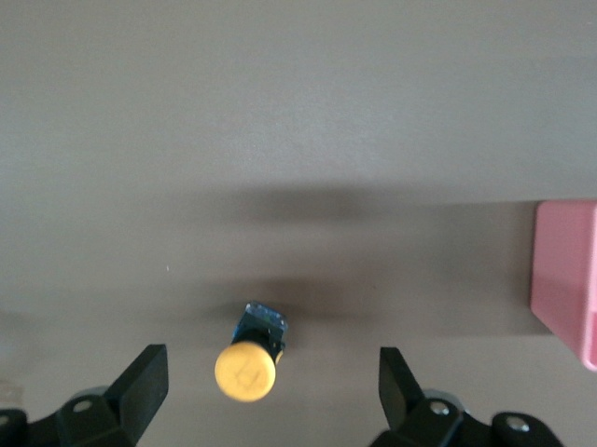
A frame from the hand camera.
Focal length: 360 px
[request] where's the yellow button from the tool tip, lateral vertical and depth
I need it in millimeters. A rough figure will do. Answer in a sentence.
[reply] Expressed in the hand's own frame, the displacement to the yellow button is 23 mm left, 38 mm down and 57 mm forward.
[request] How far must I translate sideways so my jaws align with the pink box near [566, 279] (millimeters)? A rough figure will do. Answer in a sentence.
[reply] Centering the tool tip on the pink box calls for a sideways translation of 191 mm right.
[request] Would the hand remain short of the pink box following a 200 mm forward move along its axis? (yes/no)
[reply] no
